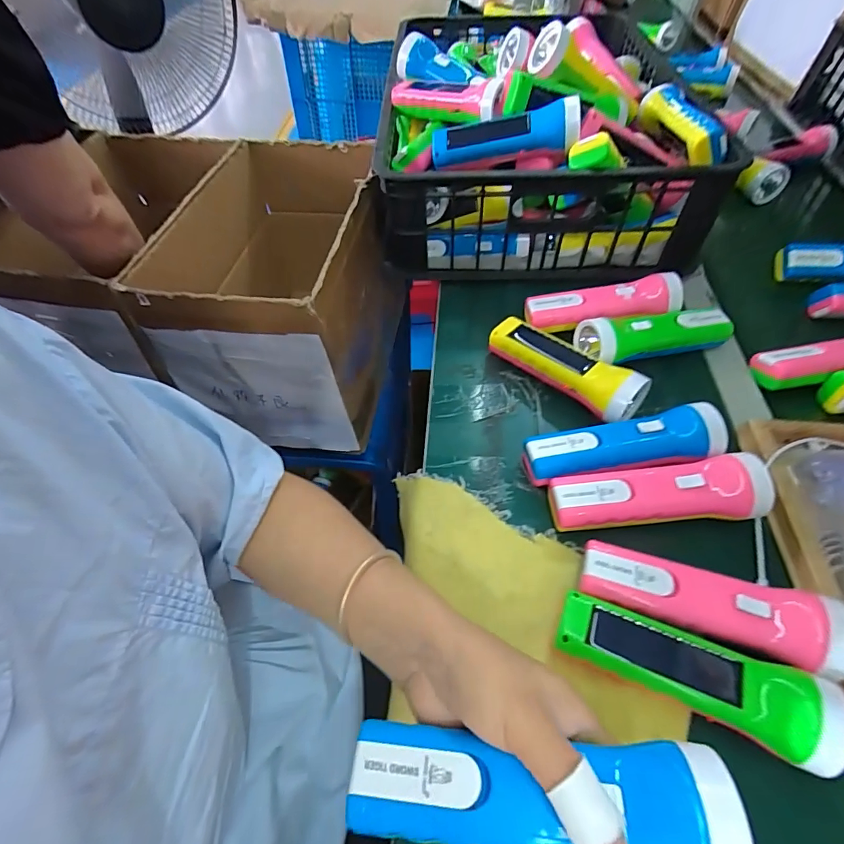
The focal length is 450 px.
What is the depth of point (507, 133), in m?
0.485
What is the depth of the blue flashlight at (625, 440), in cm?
40.0
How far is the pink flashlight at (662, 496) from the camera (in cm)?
37.2
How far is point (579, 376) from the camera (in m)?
0.436
